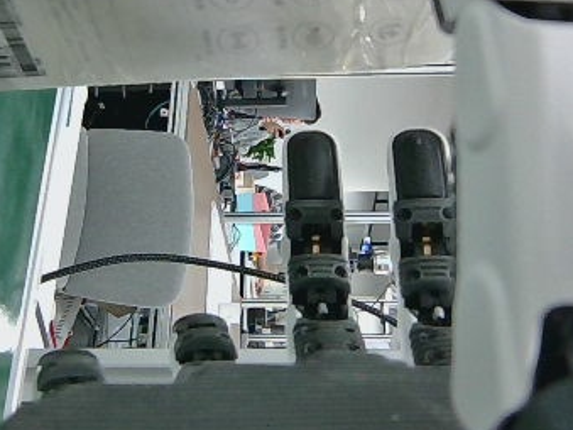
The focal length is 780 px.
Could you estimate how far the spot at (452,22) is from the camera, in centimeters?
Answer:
Estimated at 9.5 centimeters.
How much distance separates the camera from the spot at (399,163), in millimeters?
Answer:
Depth: 228 millimeters.
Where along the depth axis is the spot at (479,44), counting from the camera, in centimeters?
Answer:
That's 9.0 centimeters.
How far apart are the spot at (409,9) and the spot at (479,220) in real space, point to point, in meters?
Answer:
Around 0.131 meters.
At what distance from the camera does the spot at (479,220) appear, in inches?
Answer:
3.5 inches.
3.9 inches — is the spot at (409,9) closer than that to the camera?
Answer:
no
